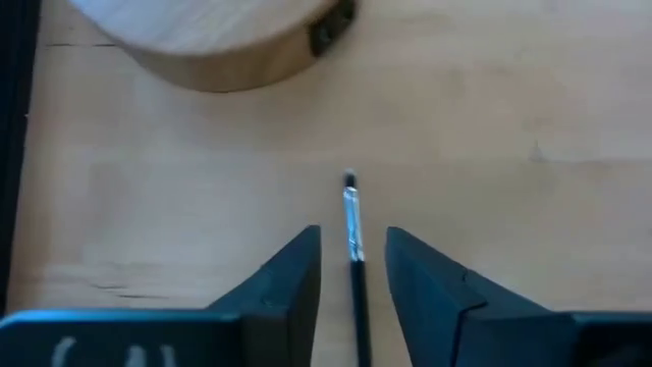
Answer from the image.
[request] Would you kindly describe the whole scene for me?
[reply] A dark gripper is positioned over a light wooden surface, with a thin, dark-handled item that looks like a brush between its fingers. Part of a round, wooden-looking object with a dark fitting on its side is visible at the top. A dark edge runs along the left side of the view.
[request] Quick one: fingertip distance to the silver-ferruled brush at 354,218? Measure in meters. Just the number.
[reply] 0.035
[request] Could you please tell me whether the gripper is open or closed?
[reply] The gripper is open.
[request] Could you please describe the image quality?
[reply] Soft and slightly blurry.
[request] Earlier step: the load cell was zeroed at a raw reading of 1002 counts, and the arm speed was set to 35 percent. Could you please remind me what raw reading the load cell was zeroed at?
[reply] The load cell was zeroed at a raw reading of 1002 counts.
